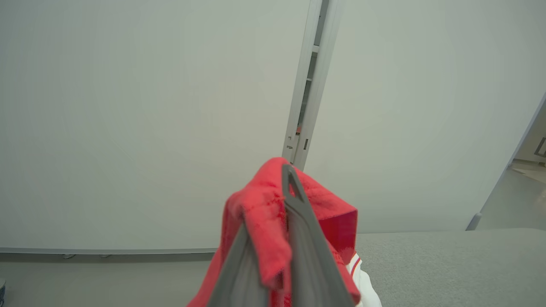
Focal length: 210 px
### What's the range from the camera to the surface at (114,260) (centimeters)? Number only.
68.4

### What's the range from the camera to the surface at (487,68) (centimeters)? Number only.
67.3

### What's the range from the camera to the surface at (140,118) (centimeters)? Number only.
54.0

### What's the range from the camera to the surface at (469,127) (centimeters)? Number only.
75.4

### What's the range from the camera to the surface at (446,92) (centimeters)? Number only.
67.9

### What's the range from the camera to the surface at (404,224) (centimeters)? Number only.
88.0

